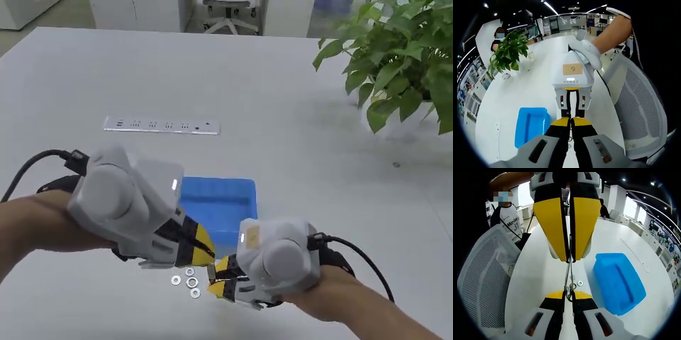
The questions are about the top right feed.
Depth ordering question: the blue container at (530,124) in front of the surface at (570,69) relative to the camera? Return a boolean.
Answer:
False
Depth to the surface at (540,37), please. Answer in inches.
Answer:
53.1 in.
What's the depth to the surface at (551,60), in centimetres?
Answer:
56.5 cm.
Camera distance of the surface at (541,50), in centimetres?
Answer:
78.0 cm.
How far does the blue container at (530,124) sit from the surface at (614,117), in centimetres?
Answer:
32.7 cm.
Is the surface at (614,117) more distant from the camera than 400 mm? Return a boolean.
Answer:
False
